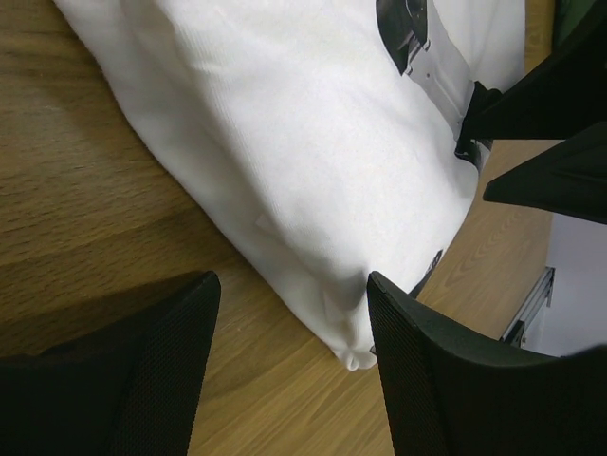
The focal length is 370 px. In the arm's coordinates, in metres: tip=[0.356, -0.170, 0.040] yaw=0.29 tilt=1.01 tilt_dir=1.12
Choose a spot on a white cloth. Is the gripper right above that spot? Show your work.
White cloth: pixel (275, 106)
Spot straight below the gripper: (283, 277)
Gap right in the image ~ -0.021 m
Gap up in the image ~ 0.063 m
Image right, in the arm's axes = (cos(yaw), sin(yaw)) = (cos(0.29), sin(0.29)) = (0.958, 0.286)
Image up, in the arm's axes = (-sin(yaw), cos(yaw)) = (-0.286, 0.958)
Move = gap right * image right + gap up * image up = -0.021 * (0.958, 0.286) + 0.063 * (-0.286, 0.958) = (-0.038, 0.054) m
New position = tip + move = (0.356, -0.170) + (-0.038, 0.054) = (0.318, -0.116) m
Length of the move = sqrt((-0.038)**2 + 0.054**2) = 0.066 m
Lined up (within 0.02 m)? 0.066 >= 0.02, so no
